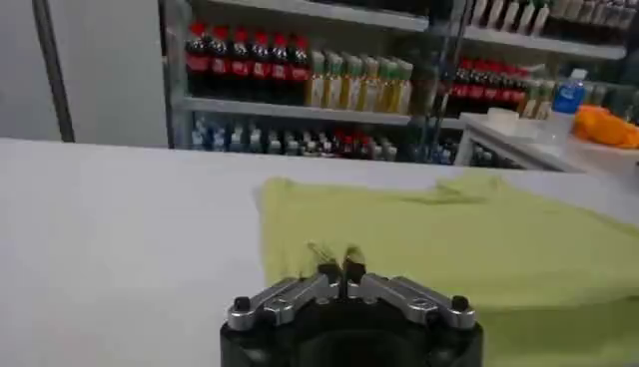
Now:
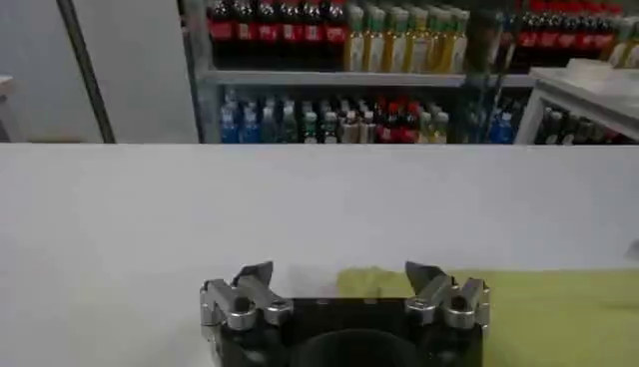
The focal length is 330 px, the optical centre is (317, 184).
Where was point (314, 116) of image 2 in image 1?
[278, 144]
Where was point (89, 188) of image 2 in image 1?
[86, 176]
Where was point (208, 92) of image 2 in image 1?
[181, 117]
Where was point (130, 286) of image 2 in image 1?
[126, 238]
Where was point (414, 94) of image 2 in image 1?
[368, 130]
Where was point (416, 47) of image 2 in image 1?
[369, 90]
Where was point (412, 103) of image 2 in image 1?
[366, 137]
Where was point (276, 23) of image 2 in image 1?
[247, 61]
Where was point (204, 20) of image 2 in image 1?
[182, 53]
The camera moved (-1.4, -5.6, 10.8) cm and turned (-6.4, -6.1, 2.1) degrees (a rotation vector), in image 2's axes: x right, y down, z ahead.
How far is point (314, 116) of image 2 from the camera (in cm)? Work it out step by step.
In image 1: (278, 144)
Lens distortion: small
With the camera's turn undone = (278, 144) rotated by (6.4, 6.1, -2.1) degrees = (311, 107)
Shift in y = 107 − 116 = -9 px, too small to triangulate
Depth by eye ≈ 116.8 cm
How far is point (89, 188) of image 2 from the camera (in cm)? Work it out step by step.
In image 1: (86, 176)
Lens distortion: small
With the camera's turn undone = (86, 176) rotated by (6.4, 6.1, -2.1) degrees = (133, 148)
Shift in x = 133 − 89 = 44 px
Pixels from centre = 133 − 317 = -184 px
Depth = (focal length × move right − pixels from centre × move ahead) ÷ shift = (330 × (-1.4) − (-184) × 10.8) ÷ 44 = (-462 − (-1987.2)) ÷ 44 = 1525.2 ÷ 44 = 34.7 cm
